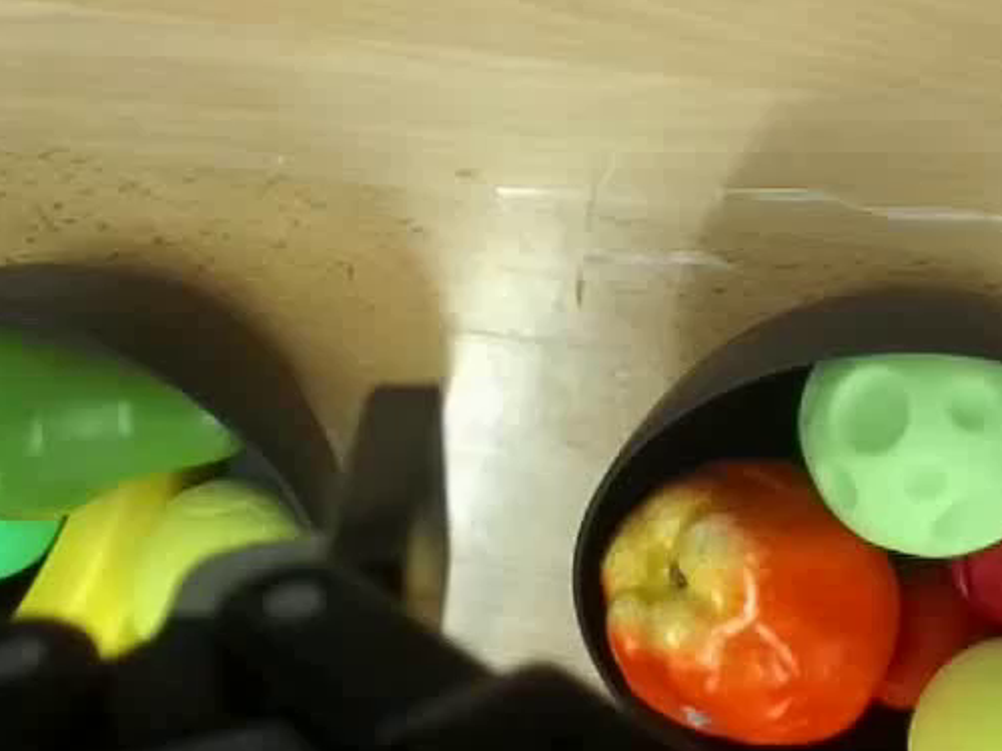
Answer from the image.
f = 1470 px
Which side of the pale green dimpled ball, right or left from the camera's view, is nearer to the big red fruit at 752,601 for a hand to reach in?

left

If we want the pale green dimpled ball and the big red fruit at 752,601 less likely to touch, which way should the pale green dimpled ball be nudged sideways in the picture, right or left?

right

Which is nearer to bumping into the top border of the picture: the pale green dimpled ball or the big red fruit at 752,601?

the pale green dimpled ball

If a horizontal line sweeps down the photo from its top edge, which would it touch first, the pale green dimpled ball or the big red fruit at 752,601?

the pale green dimpled ball

